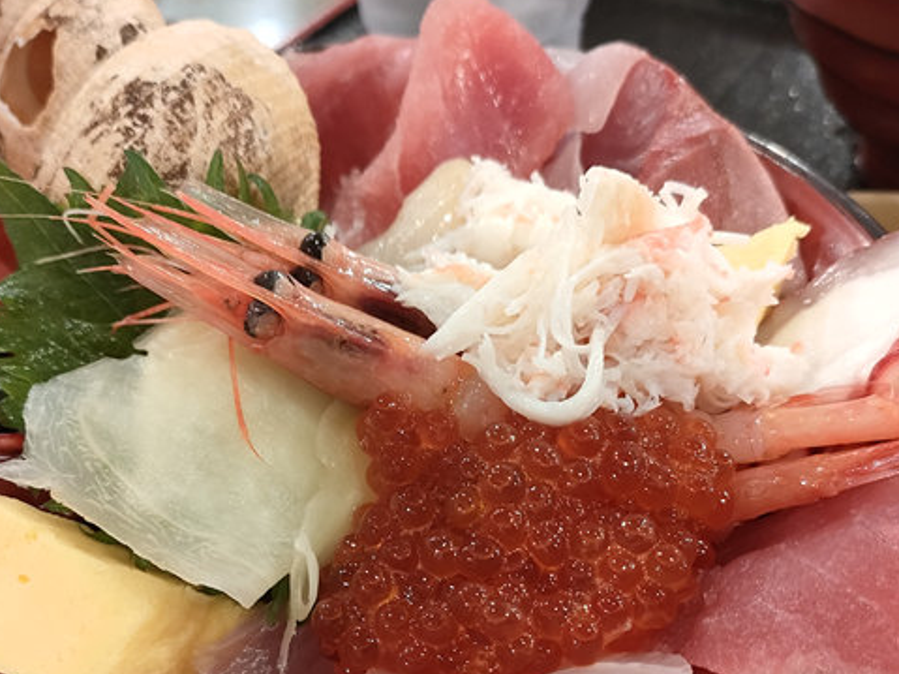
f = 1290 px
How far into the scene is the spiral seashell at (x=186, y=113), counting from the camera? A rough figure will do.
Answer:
The depth is 9 in.
